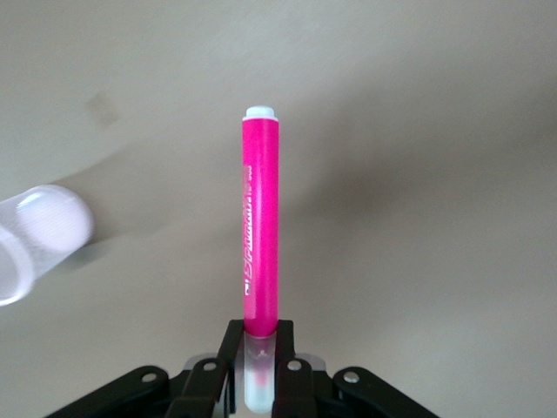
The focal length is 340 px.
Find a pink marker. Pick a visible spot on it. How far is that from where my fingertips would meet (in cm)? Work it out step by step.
Where the fingertips would meet: at (260, 340), depth ≈ 16.4 cm
Pink marker: at (259, 124), depth ≈ 12.9 cm
Ahead = object depth - fingertip depth = 12.9 - 16.4 = -3.5 cm
Right of the fingertips ≈ 0.2 cm
Down from the fingertips ≈ -9.6 cm
Total distance = sqrt(ahead^2 + right^2 + down^2) = sqrt((-3.5)^2 + 0.2^2 + (-9.6)^2) = 10.2 cm
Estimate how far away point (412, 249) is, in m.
0.360
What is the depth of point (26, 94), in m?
0.325
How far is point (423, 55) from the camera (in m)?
0.286
